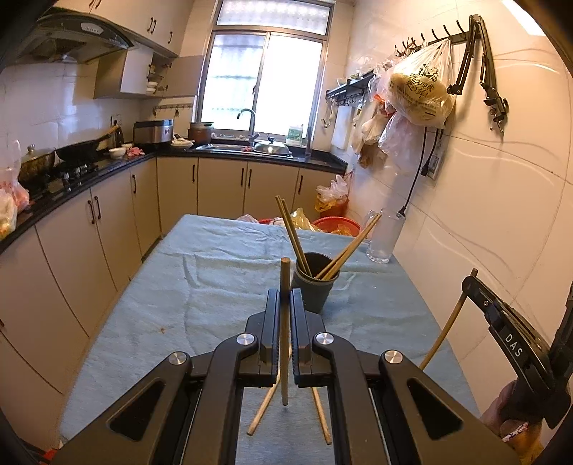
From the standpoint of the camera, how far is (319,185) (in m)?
1.457

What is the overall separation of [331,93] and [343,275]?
168.3 cm

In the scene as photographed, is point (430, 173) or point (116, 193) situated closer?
point (430, 173)

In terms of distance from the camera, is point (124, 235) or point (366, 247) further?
point (124, 235)

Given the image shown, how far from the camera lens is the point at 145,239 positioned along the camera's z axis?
1.451 metres

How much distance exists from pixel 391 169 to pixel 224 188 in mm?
1159

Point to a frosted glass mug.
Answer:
(383, 236)

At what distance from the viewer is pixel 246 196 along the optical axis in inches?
63.56

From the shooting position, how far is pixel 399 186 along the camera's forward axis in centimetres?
85.2

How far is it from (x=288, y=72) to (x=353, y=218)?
1.567 meters

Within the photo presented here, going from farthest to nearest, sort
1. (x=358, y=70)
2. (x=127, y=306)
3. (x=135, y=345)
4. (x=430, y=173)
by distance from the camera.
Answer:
(x=358, y=70), (x=430, y=173), (x=127, y=306), (x=135, y=345)

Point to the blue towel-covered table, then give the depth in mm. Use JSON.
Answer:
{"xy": [215, 286], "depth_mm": 434}

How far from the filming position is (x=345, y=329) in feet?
1.285

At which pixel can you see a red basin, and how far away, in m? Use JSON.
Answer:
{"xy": [334, 224], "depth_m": 1.146}

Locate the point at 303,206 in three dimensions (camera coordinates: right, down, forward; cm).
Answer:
(14.0, -24.5, 167.4)

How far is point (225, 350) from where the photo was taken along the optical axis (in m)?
0.070

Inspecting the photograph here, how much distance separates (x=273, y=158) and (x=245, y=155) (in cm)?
20.3

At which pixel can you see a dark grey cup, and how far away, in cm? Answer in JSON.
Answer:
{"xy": [313, 286], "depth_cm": 36.7}

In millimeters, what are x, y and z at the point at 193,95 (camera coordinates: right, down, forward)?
(-869, -1355, 1633)

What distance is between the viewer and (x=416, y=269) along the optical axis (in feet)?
2.287

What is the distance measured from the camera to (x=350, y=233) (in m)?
1.100
